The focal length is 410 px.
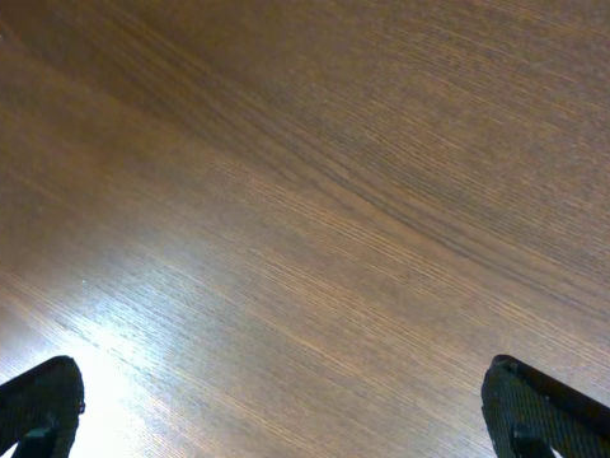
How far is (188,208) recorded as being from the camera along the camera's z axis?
1.012ft

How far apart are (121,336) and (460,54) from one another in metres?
0.33

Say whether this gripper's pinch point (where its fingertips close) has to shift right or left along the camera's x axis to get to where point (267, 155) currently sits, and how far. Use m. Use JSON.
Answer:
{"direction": "left", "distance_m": 0.022}

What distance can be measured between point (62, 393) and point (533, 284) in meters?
0.26

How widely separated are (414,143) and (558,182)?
0.09 meters

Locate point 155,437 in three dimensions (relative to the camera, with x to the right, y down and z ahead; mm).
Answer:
(-126, 176, 341)

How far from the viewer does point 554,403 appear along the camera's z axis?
0.241 feet

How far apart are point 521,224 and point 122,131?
0.949 ft

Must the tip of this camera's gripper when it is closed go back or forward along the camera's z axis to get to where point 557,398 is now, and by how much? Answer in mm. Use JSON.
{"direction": "back", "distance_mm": 21}

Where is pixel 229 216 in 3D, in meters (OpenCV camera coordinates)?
(-0.056, -0.009, 0.302)

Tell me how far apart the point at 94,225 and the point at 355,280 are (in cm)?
21.5

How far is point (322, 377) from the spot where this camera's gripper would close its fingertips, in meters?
0.22

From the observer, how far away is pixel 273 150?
28.8cm

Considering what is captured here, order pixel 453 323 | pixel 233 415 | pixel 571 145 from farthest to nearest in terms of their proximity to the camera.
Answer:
pixel 233 415 → pixel 453 323 → pixel 571 145

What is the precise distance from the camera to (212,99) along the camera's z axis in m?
0.29

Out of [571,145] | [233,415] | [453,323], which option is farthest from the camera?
[233,415]

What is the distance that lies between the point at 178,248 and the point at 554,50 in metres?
0.28

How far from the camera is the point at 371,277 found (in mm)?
283

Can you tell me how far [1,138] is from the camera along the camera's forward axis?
0.34 metres

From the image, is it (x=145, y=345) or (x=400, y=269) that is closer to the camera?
(x=400, y=269)

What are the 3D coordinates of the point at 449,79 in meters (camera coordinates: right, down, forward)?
(0.089, -0.092, 0.257)

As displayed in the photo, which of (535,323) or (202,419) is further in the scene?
(202,419)

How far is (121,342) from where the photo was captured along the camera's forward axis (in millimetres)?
337

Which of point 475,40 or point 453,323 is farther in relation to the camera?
point 453,323

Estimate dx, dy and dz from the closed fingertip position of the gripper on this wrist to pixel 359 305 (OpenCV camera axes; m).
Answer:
(0.042, 0.019, 0.192)

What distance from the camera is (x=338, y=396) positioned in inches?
11.74

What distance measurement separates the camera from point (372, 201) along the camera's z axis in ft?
0.91
